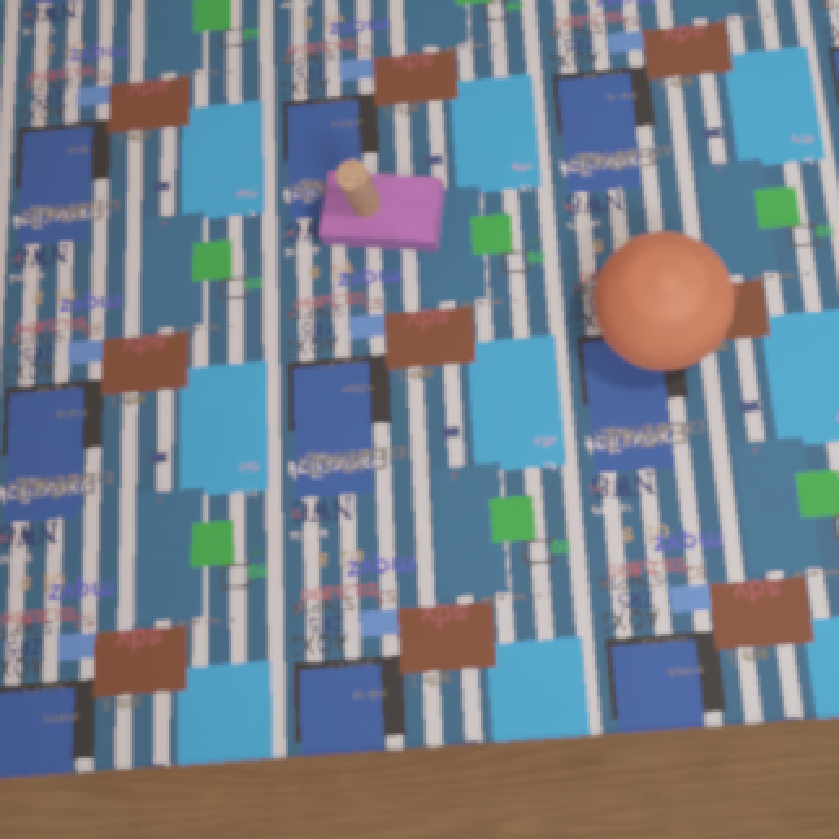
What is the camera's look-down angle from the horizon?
approx. 75°
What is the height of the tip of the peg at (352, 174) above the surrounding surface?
approx. 4.0cm
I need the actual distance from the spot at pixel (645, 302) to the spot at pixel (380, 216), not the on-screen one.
approx. 16.5cm
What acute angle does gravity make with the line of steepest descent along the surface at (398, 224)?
approx. 88°
